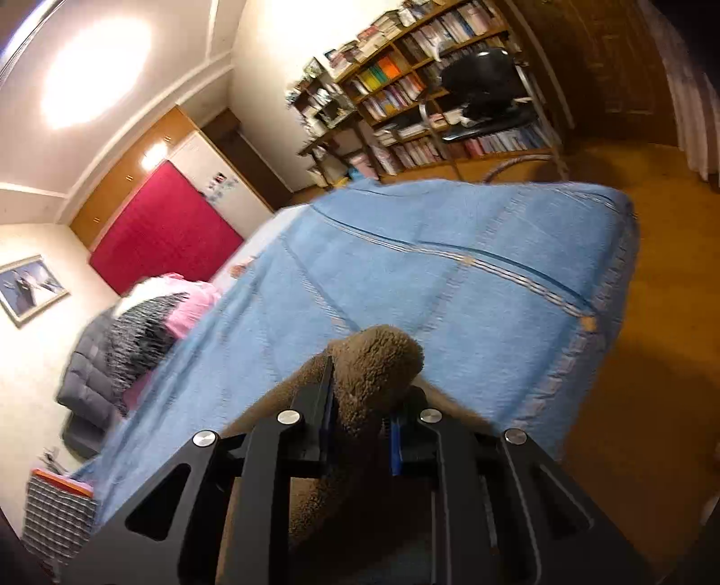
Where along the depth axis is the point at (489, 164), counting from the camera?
1.64 metres
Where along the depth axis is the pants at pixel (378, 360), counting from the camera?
0.09 metres
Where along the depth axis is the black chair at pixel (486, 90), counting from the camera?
0.95 metres
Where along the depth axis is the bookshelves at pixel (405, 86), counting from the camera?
1.69 metres
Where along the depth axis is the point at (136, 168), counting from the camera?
2.76 metres
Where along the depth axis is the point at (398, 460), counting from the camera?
0.07 metres
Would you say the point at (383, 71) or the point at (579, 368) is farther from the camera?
the point at (383, 71)
